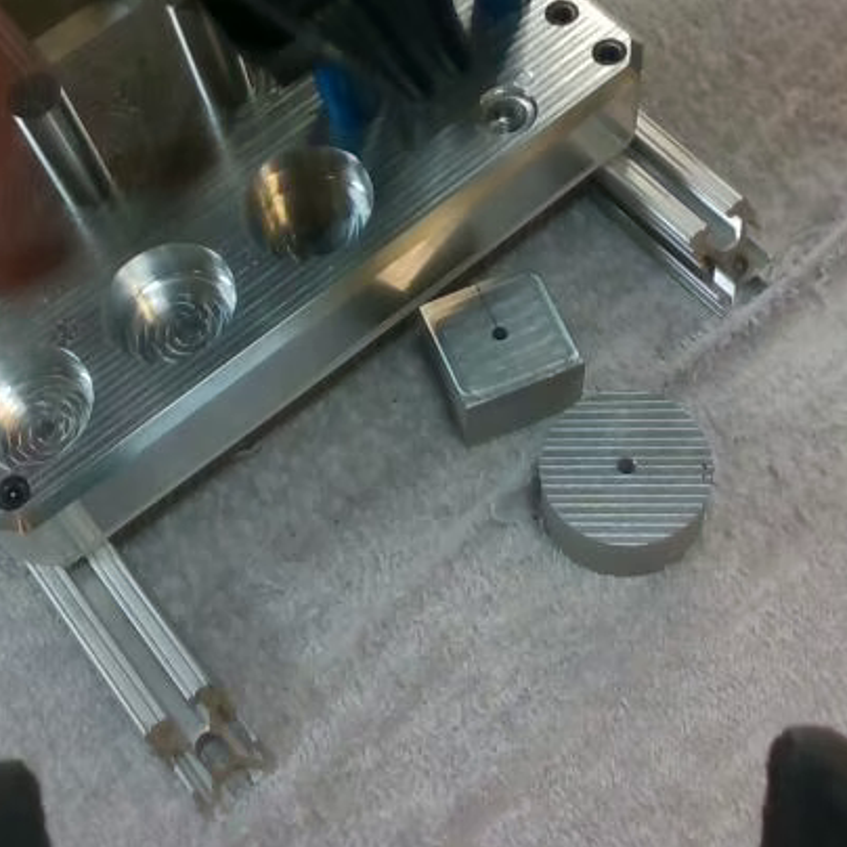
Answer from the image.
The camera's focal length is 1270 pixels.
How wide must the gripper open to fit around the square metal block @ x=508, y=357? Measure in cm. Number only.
4.1

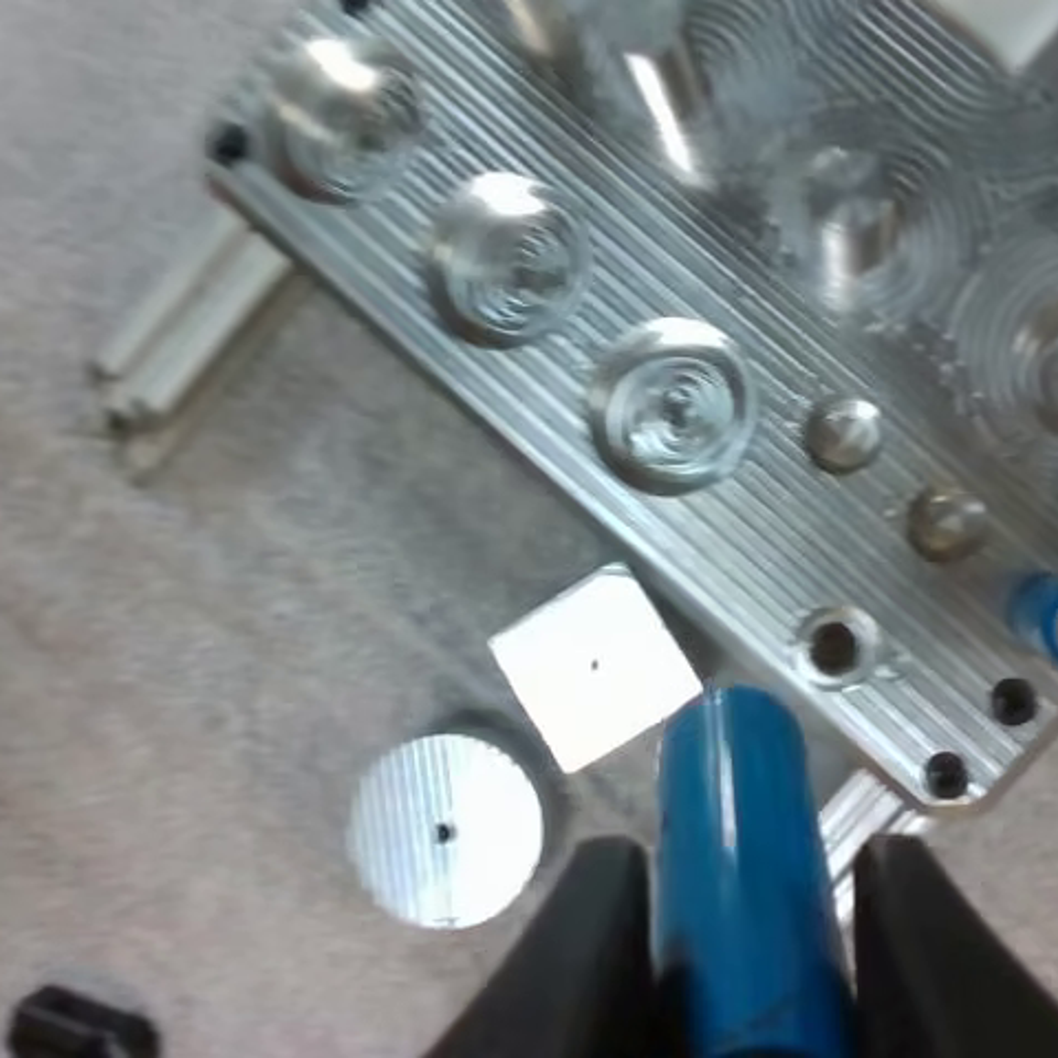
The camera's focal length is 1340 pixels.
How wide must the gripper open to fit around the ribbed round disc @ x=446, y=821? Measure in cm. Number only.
5.0

